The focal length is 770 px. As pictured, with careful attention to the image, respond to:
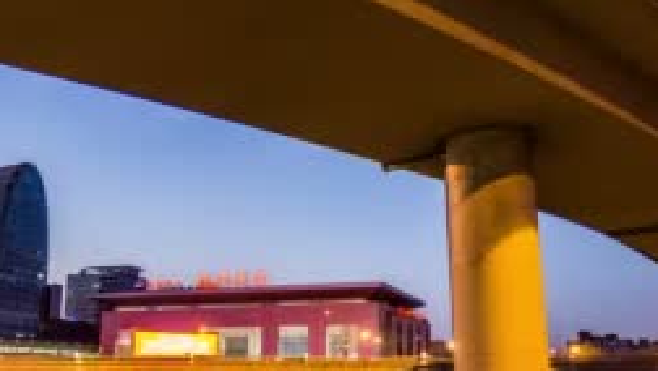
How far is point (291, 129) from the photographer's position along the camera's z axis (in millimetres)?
15873

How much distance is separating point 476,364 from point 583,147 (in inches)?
225

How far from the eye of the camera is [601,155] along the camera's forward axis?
18586 millimetres

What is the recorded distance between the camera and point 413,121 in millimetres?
15895

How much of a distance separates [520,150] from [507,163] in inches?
18.0

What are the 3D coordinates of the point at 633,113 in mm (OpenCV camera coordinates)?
(6253, -1513, 16303)

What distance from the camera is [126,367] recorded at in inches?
1724

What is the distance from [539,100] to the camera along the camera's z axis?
14863mm

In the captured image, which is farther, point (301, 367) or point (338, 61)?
point (301, 367)

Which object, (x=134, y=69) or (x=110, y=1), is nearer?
(x=110, y=1)

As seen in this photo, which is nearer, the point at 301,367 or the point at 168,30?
the point at 168,30

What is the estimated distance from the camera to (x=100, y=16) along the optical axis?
10.7 metres

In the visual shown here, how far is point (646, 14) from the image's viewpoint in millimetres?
14076

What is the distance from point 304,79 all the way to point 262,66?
0.92 m

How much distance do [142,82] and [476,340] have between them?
327 inches

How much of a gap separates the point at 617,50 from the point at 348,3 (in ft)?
24.0

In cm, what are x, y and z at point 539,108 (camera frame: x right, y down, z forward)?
(408, -153, 1530)

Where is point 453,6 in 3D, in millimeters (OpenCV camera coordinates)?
(1877, -2747, 11822)

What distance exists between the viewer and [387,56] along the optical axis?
12519 mm

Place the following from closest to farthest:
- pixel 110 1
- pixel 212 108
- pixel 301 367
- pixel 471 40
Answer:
1. pixel 110 1
2. pixel 471 40
3. pixel 212 108
4. pixel 301 367

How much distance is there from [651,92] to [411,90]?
634 centimetres

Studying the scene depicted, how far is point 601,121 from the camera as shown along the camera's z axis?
16.0 metres

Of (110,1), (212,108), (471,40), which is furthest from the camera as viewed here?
(212,108)
